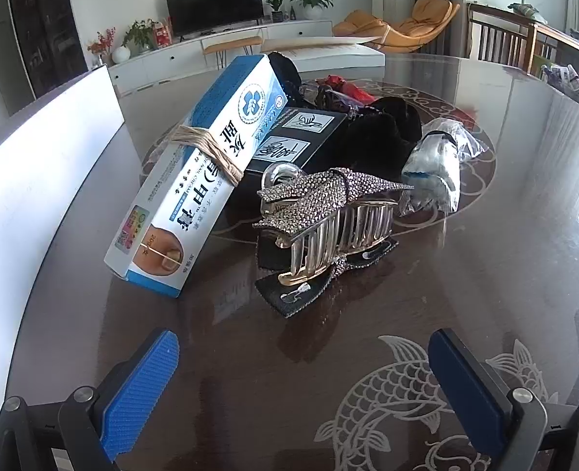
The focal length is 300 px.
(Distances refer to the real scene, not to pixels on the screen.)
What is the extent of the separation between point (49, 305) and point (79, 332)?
0.158 ft

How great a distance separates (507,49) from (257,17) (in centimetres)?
221.9

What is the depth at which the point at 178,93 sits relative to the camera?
457 millimetres

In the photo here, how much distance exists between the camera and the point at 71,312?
15.6 cm

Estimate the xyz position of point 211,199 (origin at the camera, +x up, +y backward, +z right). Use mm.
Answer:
(20, -159, -43)

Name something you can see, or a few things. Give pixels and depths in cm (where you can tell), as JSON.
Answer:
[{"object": "clear plastic packet", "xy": [435, 164]}, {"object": "blue-and-white cream box", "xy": [206, 164], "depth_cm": 14.7}, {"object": "black box", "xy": [304, 141], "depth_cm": 19.3}]

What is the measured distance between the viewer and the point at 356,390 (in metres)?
0.11

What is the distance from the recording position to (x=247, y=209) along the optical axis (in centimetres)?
20.3

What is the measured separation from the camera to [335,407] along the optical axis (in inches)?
4.30

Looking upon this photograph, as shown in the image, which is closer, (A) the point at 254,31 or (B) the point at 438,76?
(B) the point at 438,76

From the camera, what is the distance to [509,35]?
1.36m

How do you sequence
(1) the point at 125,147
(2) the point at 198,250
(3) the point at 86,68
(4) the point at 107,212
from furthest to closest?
1. (3) the point at 86,68
2. (1) the point at 125,147
3. (4) the point at 107,212
4. (2) the point at 198,250

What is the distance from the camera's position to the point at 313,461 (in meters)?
0.09

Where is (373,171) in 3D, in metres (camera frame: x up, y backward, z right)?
(0.047, -0.209, 0.061)

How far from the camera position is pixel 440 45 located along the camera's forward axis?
6.497ft

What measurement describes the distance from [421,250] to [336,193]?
7.6 cm

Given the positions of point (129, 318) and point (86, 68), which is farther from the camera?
point (86, 68)

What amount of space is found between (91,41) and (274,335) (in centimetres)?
347.8
